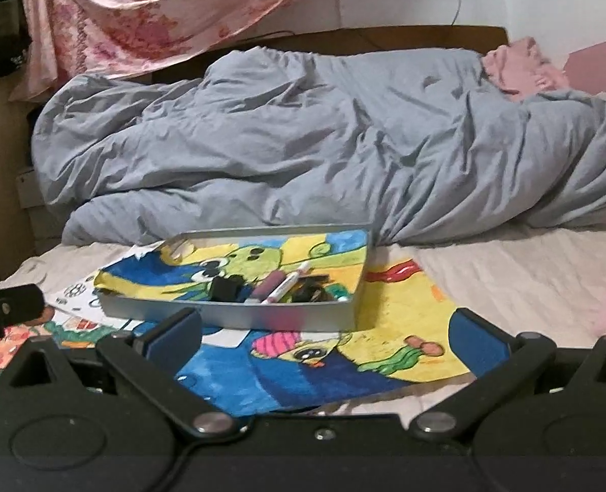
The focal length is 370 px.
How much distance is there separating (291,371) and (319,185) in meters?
0.367

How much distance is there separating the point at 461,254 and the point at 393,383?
0.975 feet

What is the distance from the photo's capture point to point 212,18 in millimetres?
1155

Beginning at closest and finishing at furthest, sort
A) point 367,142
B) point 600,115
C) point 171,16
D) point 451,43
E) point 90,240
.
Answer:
point 600,115, point 367,142, point 90,240, point 171,16, point 451,43

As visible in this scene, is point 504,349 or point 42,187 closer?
point 504,349

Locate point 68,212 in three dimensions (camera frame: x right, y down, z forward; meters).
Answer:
(-0.623, -0.077, 0.856)

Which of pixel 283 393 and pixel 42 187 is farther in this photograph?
pixel 42 187

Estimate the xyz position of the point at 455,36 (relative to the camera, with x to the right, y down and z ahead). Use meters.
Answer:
(0.589, -0.815, 1.222)

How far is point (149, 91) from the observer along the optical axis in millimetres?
932

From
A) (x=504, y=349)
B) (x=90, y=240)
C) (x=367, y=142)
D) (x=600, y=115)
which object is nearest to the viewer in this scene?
(x=504, y=349)

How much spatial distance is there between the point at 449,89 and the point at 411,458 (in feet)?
2.492

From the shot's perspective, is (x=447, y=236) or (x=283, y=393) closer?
(x=283, y=393)

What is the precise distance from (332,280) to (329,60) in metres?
0.757

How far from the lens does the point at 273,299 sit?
443mm

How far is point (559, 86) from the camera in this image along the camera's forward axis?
0.829 metres

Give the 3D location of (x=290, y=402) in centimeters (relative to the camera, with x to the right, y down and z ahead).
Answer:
(-1.1, 12.5, 28.3)

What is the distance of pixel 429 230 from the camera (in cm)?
54.8

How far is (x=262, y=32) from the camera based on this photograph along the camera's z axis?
1.308 meters

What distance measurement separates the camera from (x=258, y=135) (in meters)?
0.701

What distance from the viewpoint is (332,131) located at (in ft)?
2.311

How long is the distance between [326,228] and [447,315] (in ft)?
0.947

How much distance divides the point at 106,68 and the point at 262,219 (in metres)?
1.014

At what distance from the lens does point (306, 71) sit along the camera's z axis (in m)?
0.836
